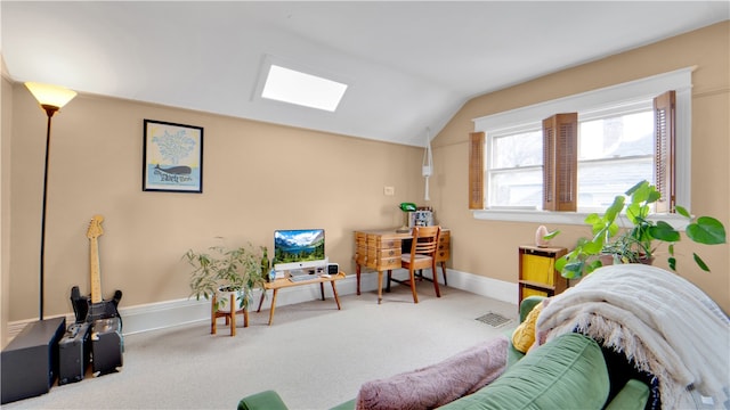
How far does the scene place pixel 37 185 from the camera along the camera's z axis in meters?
2.43

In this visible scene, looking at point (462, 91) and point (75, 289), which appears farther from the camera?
point (462, 91)

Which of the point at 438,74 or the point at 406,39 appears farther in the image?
the point at 438,74

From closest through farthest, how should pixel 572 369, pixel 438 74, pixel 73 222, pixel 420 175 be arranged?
1. pixel 572 369
2. pixel 73 222
3. pixel 438 74
4. pixel 420 175

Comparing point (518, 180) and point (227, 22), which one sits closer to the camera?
point (227, 22)

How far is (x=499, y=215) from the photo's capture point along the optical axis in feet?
12.6

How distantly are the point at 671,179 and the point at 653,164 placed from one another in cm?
30

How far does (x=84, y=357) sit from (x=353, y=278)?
2662 millimetres

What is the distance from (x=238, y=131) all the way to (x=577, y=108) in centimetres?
355

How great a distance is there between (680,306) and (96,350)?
3107 mm

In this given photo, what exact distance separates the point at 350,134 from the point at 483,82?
1.72m

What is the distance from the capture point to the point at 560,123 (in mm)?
3203

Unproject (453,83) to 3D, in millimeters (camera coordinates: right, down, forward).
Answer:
(1058, -1454, 3672)

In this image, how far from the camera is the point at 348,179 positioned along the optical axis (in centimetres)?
409

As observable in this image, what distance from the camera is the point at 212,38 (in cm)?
252

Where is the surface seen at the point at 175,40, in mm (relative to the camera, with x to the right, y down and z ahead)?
(-1525, -1323, 2463)

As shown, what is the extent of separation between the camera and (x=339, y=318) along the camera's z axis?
3.17m

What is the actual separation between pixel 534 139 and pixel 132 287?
14.6ft

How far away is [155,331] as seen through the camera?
279cm

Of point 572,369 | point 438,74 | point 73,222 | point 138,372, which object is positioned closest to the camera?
point 572,369

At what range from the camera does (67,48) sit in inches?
89.7

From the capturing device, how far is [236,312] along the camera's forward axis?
2791 mm

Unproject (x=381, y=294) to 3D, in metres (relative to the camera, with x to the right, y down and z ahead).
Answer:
(0.21, 1.11, 3.81)
